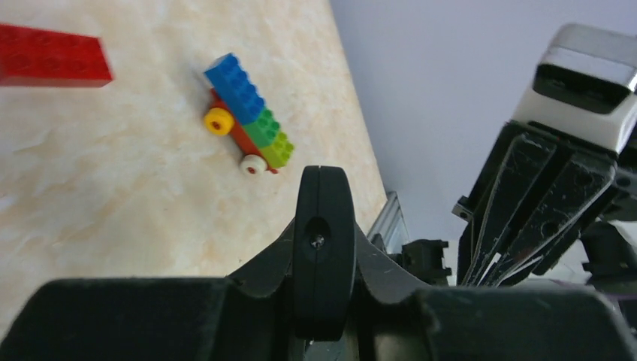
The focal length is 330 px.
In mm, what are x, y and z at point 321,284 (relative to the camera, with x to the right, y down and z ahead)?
(0, 24, 76)

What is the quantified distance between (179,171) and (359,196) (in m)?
0.427

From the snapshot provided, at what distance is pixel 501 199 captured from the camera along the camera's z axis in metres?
0.202

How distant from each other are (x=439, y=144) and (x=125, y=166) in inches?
27.64

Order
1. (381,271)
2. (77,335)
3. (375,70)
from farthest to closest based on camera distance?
(375,70) > (381,271) > (77,335)

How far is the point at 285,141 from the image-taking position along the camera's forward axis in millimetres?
375

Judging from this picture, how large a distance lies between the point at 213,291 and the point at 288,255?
0.188 feet

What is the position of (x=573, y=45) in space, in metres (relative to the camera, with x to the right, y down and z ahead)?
(0.122, -0.066, 0.157)

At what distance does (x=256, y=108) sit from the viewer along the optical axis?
1.099 ft

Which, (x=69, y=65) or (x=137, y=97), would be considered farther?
(x=137, y=97)

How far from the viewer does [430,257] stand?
0.540 meters

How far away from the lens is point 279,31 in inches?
19.88

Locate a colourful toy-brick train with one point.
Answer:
[244, 124]

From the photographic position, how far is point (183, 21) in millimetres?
335

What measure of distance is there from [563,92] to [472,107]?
0.602 metres

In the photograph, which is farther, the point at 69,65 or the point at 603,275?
the point at 603,275

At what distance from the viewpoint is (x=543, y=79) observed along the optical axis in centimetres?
17.8

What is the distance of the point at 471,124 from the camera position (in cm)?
75.1
